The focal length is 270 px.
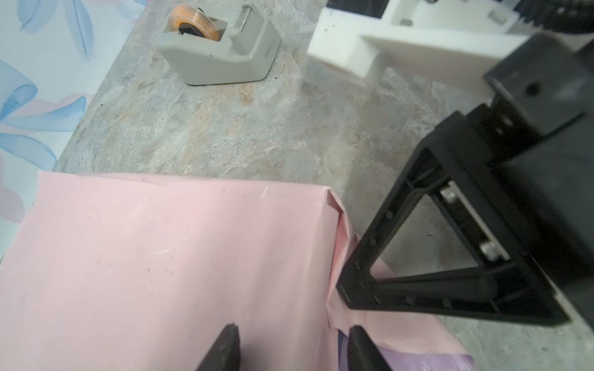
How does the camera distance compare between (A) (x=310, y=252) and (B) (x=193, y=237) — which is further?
(B) (x=193, y=237)

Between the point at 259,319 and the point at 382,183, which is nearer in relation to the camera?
the point at 259,319

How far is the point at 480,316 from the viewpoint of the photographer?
93 millimetres

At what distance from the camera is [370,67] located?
0.389 ft

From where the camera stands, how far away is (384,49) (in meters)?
0.114

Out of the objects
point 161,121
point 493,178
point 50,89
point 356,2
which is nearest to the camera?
point 493,178

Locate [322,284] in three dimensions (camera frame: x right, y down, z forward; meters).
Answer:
(0.009, 0.031, 0.093)

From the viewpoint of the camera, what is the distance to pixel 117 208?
154 millimetres

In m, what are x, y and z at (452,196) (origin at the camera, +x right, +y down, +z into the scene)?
(0.055, 0.004, 0.096)

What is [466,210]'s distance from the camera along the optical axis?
96 millimetres

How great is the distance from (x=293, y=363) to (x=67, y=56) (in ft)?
1.682

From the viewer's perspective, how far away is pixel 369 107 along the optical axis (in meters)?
0.202

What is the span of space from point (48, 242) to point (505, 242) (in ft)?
0.777

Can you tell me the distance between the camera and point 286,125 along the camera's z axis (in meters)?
0.229

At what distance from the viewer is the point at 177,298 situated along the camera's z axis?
11.9cm

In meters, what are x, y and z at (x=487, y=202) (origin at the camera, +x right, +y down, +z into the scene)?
(0.059, 0.005, 0.085)

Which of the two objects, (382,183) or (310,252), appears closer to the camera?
(310,252)

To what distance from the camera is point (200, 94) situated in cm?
29.3

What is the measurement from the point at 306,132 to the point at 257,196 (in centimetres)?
11.5

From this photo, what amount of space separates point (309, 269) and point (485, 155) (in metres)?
0.065

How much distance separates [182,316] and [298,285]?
5.7 centimetres

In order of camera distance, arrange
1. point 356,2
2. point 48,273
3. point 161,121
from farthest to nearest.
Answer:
point 161,121 → point 48,273 → point 356,2

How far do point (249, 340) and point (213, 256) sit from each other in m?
0.035
